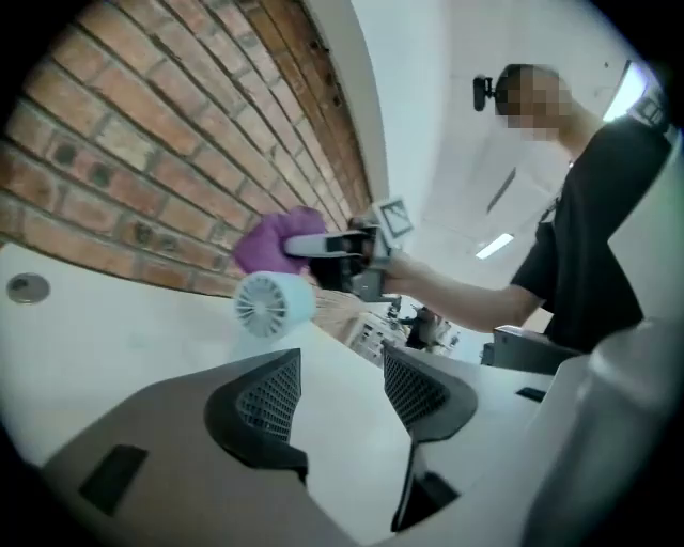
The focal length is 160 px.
Of pixel [344, 338] and pixel [353, 390], which one is farther from the camera? Tell me briefly.
Answer:
Of pixel [353, 390] and pixel [344, 338], the one with the larger depth is pixel [344, 338].
Of pixel [367, 373] and pixel [473, 207], which one is farther from the camera? Tell me briefly.
Answer:
Of pixel [473, 207] and pixel [367, 373], the one with the larger depth is pixel [473, 207].
What's the distance to pixel [217, 334] from the camera position? Tell me briefly.
Answer:
In this image, the depth of pixel [217, 334] is roughly 10.2 in.
Estimate depth: pixel [378, 298]. Tell me briefly.
Answer:
In this image, the depth of pixel [378, 298] is roughly 9.4 in.
